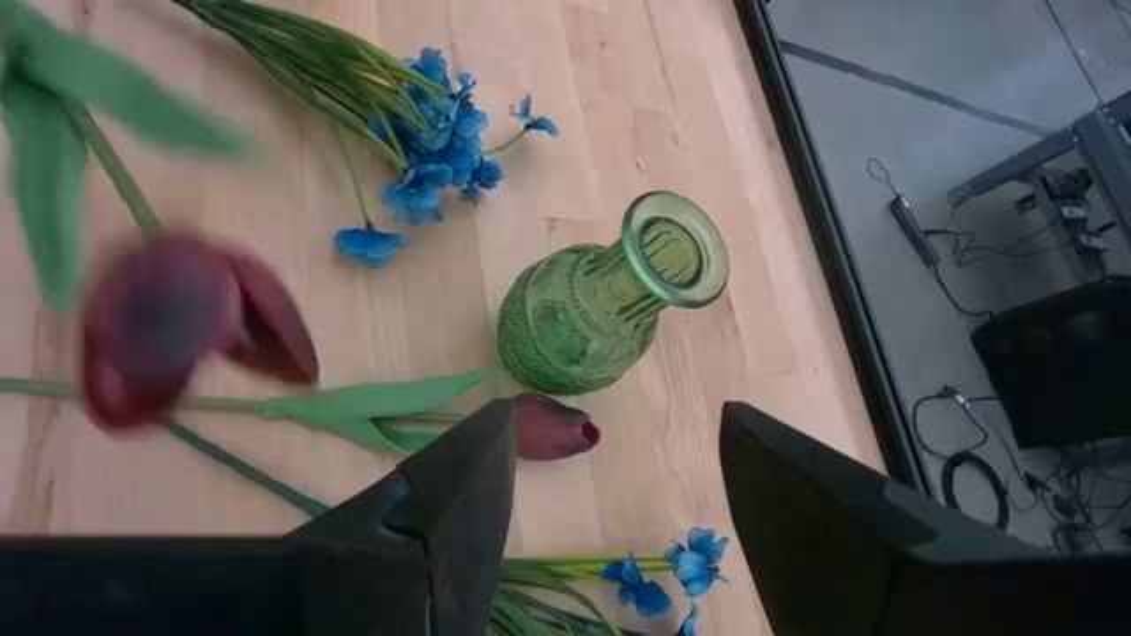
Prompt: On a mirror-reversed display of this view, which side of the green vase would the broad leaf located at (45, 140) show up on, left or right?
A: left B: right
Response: B

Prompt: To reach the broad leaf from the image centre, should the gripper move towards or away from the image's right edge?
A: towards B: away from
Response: B

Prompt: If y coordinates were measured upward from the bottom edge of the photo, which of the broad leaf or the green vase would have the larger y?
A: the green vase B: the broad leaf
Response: B

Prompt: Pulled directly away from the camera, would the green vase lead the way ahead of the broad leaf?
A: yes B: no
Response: A

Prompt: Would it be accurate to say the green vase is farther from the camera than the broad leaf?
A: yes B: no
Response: A

